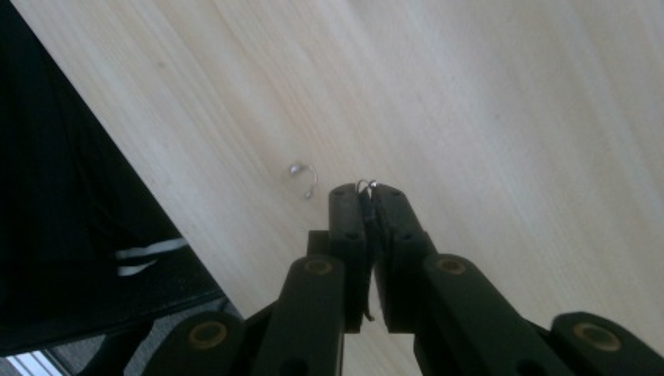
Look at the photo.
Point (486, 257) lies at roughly 170 millimeters from the camera.
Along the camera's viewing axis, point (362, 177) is 160 millimeters out.
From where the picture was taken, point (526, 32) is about 150 millimeters away.
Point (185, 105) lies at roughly 153 millimeters from the camera.
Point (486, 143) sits 159 millimeters from the camera.
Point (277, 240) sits 165 millimeters from the camera.
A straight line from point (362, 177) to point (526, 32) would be 98 millimeters long.
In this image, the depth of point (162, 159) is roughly 157 millimeters.
